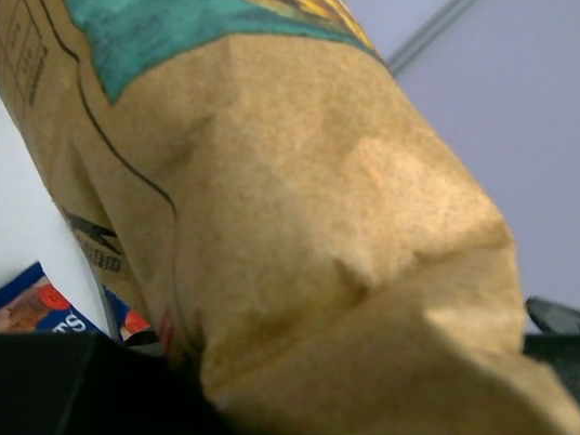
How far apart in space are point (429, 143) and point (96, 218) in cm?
7.2

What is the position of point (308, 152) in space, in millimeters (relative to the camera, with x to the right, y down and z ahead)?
(3, -11, 68)

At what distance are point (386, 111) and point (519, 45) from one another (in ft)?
2.666

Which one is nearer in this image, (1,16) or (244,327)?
(244,327)

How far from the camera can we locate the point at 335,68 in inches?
3.10

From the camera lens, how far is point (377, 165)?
7.0 centimetres

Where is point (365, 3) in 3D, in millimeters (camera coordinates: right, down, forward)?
(134, -381, 735)

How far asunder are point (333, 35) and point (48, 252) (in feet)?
1.520

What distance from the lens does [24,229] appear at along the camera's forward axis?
0.452m

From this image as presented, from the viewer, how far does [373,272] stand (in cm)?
6.0

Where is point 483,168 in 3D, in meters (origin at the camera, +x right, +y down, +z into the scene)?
(0.342, -0.087, 0.729)

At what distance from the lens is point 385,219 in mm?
65

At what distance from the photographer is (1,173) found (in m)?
0.480

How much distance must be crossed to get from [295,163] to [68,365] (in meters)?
0.043

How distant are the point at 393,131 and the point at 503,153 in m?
0.736

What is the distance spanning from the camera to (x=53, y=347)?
0.113 ft

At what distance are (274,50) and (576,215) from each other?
713 mm

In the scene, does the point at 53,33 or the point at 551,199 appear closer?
the point at 53,33

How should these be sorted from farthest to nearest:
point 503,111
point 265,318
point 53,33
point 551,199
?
point 503,111 → point 551,199 → point 53,33 → point 265,318

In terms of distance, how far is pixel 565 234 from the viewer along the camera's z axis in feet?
2.079

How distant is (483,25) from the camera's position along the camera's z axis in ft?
2.548

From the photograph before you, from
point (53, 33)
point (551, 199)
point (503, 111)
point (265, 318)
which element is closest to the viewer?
point (265, 318)

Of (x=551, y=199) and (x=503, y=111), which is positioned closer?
(x=551, y=199)
